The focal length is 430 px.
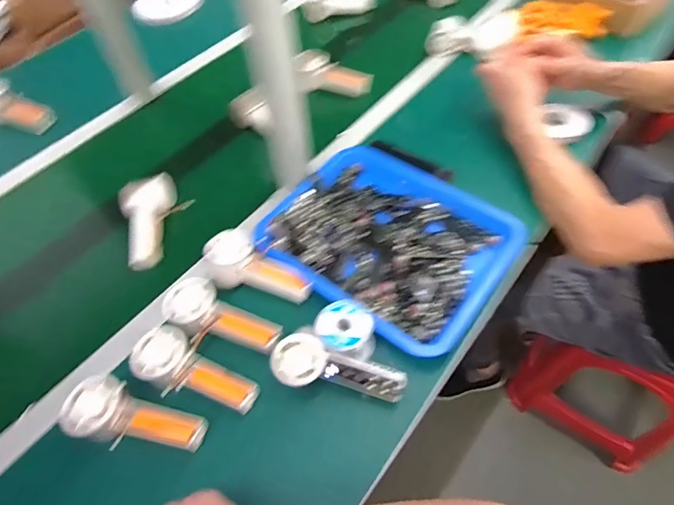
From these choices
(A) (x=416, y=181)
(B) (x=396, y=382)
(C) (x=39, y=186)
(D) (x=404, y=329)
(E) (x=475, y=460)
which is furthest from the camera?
(E) (x=475, y=460)

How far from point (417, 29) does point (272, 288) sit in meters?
0.764

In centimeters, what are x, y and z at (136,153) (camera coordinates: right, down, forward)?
(-45.7, -22.7, 97.1)

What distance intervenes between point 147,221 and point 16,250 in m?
0.390

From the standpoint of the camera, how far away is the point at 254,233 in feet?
2.096

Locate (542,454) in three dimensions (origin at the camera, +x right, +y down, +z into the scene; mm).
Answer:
(580, 572, 1202)

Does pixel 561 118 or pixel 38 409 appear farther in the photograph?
pixel 561 118

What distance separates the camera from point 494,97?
2.419 feet

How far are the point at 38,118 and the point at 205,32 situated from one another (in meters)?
0.489

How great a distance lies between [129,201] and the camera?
685mm

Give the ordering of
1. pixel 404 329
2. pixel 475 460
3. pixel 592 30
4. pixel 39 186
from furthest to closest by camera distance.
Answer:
pixel 475 460 > pixel 592 30 > pixel 39 186 > pixel 404 329

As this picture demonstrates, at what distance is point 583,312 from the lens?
0.800 m

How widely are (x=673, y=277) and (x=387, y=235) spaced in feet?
1.571

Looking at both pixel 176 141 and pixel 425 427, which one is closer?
pixel 176 141

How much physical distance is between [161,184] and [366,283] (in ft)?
1.219

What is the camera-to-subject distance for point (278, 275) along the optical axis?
597mm

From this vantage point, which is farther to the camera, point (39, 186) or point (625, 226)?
point (39, 186)

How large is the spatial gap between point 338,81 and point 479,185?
37.7 centimetres

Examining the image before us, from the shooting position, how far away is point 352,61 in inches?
38.64

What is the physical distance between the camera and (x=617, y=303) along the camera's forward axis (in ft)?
2.498

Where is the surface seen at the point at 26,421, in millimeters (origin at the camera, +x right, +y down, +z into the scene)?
(-389, 212, 533)

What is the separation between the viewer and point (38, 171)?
0.827 m

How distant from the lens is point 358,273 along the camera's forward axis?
611mm
